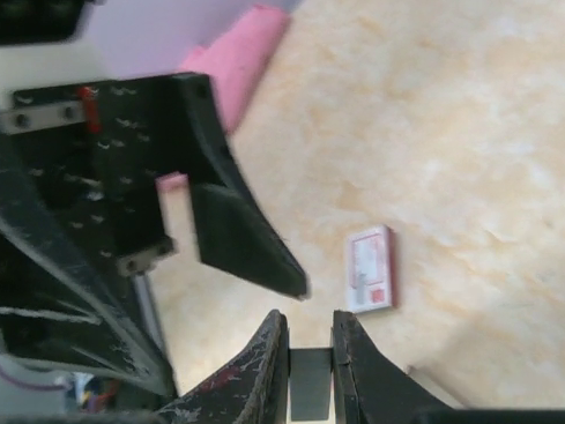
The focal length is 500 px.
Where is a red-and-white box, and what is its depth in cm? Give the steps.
Position in the image: (371, 276)
Edge pixels: (346, 270), (394, 268)
Size in the image = sqrt((394 - 346)^2 + (270 - 268)^2) = 48 px
Real size: about 4.0 cm
Distance = focal length * real size / size in the image = 500 * 4.0 / 48 = 41.7 cm
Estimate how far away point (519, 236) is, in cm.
34.5
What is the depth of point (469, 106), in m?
0.417
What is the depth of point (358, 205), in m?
0.442
